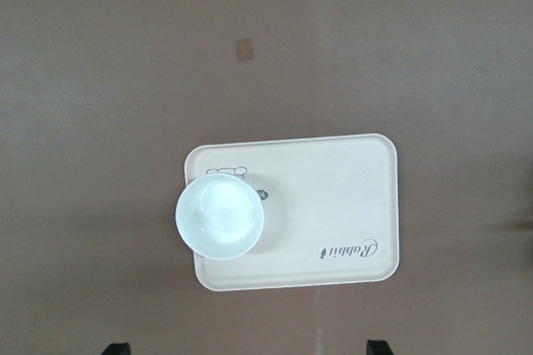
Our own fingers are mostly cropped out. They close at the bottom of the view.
- Is the white bowl near (218, 214) left or right of the gripper, and by how much, in mm?
- Estimate: 73 mm to the left.
- From the fingertips, how far forward (along the gripper axis) is the white bowl near (218, 214), in mm?
- Approx. 411 mm.
